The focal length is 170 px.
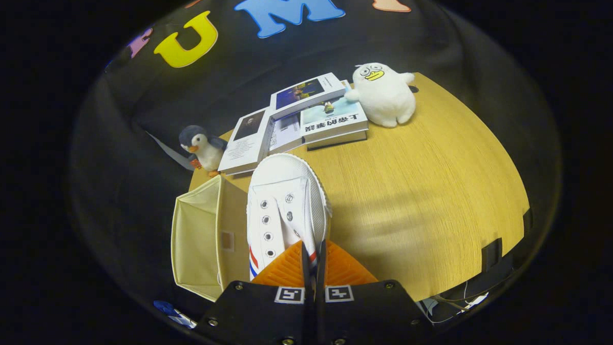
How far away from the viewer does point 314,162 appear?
0.437 metres

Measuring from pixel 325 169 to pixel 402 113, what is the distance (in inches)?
10.13

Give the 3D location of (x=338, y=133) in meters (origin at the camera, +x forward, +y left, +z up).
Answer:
(0.392, -0.077, 0.109)

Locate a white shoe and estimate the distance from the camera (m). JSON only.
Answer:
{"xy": [283, 206], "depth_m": 0.145}

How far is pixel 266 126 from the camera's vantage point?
507 mm

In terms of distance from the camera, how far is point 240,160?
1.501 feet

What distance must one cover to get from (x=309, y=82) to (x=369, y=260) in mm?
615

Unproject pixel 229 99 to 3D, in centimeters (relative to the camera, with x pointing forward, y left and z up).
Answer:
(68.4, 37.9, 40.9)

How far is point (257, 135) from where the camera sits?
49.3 centimetres

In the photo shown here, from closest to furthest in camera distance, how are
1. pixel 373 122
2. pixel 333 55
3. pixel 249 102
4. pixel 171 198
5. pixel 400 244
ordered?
pixel 400 244, pixel 373 122, pixel 333 55, pixel 249 102, pixel 171 198

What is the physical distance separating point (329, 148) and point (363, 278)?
39.4 centimetres

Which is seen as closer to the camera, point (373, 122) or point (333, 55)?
point (373, 122)

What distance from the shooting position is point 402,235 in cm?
26.4

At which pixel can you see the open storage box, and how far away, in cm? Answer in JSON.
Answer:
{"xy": [202, 238], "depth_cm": 35.7}

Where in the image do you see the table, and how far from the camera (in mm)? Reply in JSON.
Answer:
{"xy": [417, 201], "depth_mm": 284}

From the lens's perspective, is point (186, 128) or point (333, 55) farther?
point (333, 55)

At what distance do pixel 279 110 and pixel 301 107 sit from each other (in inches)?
2.54

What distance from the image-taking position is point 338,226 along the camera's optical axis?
1.074 ft

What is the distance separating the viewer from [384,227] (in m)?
0.287

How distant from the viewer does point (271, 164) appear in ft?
0.559
